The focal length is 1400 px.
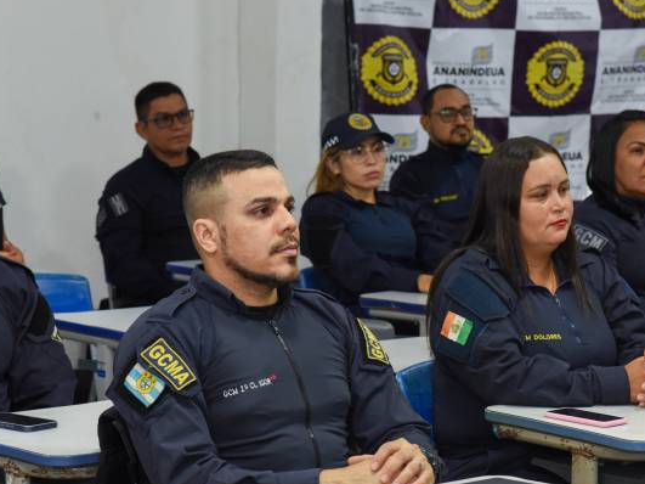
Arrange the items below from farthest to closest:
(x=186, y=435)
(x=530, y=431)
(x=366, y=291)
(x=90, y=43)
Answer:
1. (x=90, y=43)
2. (x=366, y=291)
3. (x=530, y=431)
4. (x=186, y=435)

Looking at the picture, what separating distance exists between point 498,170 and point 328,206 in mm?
2040

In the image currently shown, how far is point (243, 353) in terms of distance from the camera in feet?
8.60

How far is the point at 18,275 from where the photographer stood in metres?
3.36

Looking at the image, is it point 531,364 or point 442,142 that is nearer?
point 531,364

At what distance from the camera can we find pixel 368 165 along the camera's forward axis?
543 cm

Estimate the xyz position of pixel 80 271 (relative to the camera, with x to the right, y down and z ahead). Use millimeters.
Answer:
(-1100, 136, 6394)

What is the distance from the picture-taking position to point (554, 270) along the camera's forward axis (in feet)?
11.2

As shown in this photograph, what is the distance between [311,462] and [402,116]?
4.17m

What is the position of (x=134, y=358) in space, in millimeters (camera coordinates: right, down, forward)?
(-339, 209, 2527)

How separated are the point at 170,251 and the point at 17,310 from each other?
2363 mm

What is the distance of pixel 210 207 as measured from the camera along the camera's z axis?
2753 mm

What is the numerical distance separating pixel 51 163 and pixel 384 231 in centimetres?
165

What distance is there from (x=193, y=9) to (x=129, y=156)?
771mm

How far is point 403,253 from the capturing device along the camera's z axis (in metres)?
5.54

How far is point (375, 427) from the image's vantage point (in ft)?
9.01

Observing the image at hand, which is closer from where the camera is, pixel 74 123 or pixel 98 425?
pixel 98 425

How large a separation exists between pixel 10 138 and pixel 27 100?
0.61ft

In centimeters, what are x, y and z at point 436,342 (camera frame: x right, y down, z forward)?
(26, 23, 324)

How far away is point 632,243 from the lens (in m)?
4.25

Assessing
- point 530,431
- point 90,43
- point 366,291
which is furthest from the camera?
point 90,43

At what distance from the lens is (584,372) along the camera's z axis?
3183mm

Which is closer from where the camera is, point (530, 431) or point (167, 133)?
point (530, 431)
